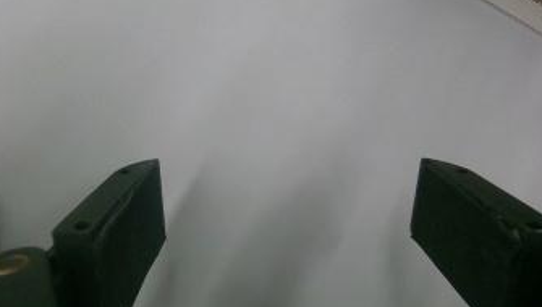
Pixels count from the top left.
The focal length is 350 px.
### Give the depth of the spot at [54, 201] relative to the camera.
a. 0.34 metres
b. 0.12 metres
c. 0.20 metres
b. 0.12 metres

### How much further away from here is the spot at [235, 15] than the spot at [198, 272]?
a. 0.08 metres
b. 0.04 metres
c. 0.06 metres
d. 0.03 metres
d. 0.03 metres

### Which is the more faraway one, the spot at [67, 293] or the spot at [182, 97]?
a. the spot at [67, 293]
b. the spot at [182, 97]
b. the spot at [182, 97]

### How far away does the spot at [356, 89] sit from the point where this was shot?
a. 0.03 metres
b. 0.14 metres
c. 0.31 metres
d. 0.07 metres
b. 0.14 metres

### Quick one: depth of the spot at [322, 233]?
a. 0.07 metres
b. 0.22 metres
c. 0.13 metres
c. 0.13 metres

### Please determine how far apart the spot at [67, 293] and the spot at [322, 233] are.
a. 0.05 metres
b. 0.09 metres
b. 0.09 metres

